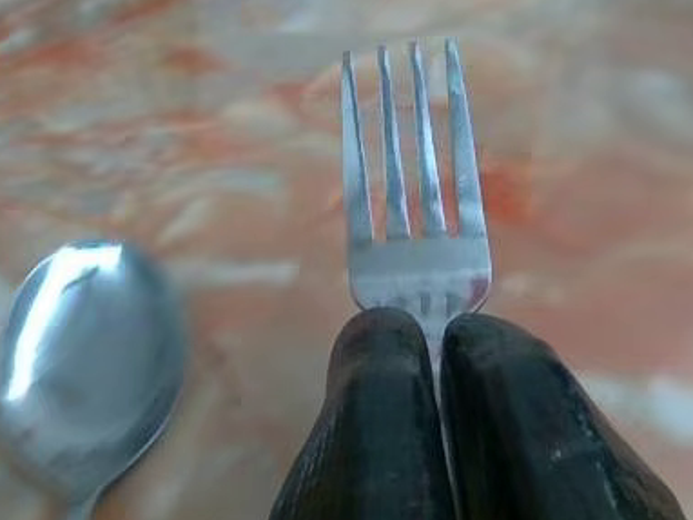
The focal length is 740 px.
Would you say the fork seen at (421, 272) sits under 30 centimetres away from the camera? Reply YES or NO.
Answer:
YES
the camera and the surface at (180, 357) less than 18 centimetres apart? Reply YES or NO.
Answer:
YES
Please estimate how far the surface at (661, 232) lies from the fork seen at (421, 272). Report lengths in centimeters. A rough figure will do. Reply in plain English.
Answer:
That's roughly 6 centimetres.
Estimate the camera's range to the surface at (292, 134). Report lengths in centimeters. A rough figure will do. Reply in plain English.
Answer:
Around 20 centimetres.
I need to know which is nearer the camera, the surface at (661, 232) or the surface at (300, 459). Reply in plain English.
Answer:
I'd say the surface at (300, 459).
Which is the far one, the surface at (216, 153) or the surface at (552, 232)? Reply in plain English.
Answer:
The surface at (216, 153) is further away.
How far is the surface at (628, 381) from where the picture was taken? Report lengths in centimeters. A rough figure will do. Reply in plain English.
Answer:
13 centimetres or so.
